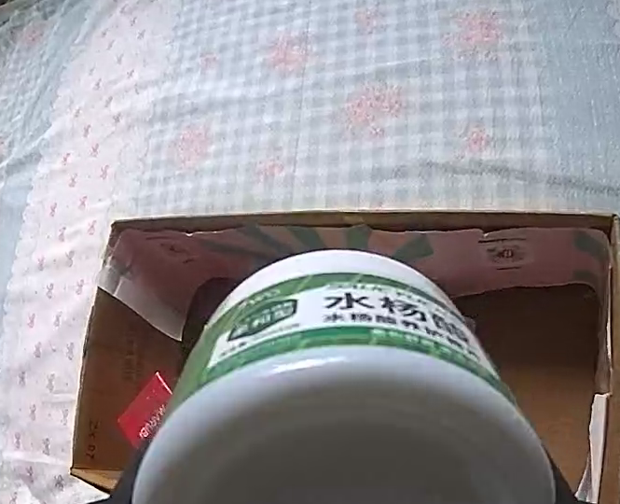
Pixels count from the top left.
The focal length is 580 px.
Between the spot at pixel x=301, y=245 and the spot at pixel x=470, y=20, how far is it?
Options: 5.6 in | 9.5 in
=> 9.5 in
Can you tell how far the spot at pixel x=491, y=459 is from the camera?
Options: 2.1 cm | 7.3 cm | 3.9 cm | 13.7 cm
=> 7.3 cm
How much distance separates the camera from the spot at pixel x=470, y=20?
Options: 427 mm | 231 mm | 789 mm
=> 427 mm
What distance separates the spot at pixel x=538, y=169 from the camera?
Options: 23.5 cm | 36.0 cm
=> 36.0 cm
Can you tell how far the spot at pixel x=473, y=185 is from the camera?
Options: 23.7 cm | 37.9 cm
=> 37.9 cm
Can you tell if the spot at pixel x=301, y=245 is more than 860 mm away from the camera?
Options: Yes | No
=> No
